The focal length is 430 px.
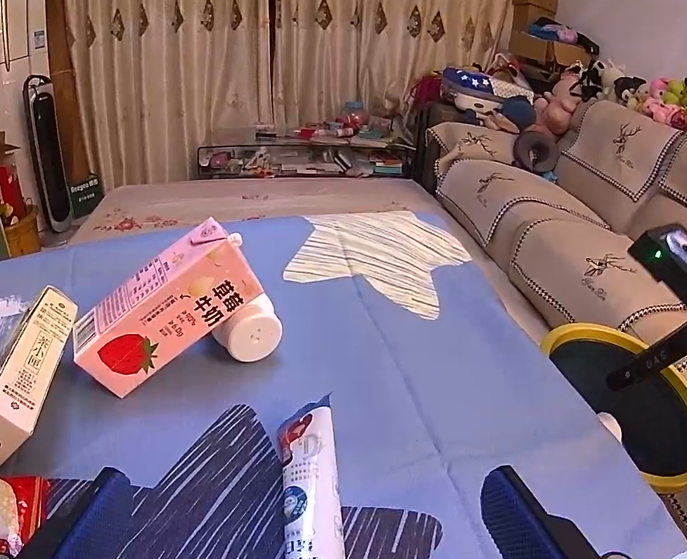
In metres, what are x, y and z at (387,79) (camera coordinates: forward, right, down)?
(2.620, 0.304, -1.318)

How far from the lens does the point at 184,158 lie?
8.453ft

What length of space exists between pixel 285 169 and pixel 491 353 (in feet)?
7.35

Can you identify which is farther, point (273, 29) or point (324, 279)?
point (273, 29)

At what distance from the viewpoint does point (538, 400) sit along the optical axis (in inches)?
11.20

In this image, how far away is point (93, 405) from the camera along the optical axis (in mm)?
240

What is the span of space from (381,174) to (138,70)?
5.326ft

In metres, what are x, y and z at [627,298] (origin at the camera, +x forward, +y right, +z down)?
(0.980, 0.762, 0.016)

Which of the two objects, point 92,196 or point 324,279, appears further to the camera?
point 92,196

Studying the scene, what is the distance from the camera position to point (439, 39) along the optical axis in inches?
98.08

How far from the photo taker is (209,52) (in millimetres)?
2358

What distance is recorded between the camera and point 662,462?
373 mm

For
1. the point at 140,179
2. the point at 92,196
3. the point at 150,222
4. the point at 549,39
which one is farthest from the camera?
the point at 140,179

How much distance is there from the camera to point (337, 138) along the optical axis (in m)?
2.48

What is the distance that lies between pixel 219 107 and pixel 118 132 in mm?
661

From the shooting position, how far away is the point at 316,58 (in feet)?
8.40

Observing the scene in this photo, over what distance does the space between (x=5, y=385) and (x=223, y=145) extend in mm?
2580

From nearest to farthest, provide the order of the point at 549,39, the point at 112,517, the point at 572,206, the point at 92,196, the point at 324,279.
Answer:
the point at 112,517, the point at 324,279, the point at 572,206, the point at 549,39, the point at 92,196

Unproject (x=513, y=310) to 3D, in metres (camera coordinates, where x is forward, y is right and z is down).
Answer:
(1.365, 0.567, 0.087)

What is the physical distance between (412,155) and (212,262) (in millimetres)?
2458

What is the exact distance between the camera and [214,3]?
2.20 m

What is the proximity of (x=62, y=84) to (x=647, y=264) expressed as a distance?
281.9 centimetres

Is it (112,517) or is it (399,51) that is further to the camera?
(399,51)
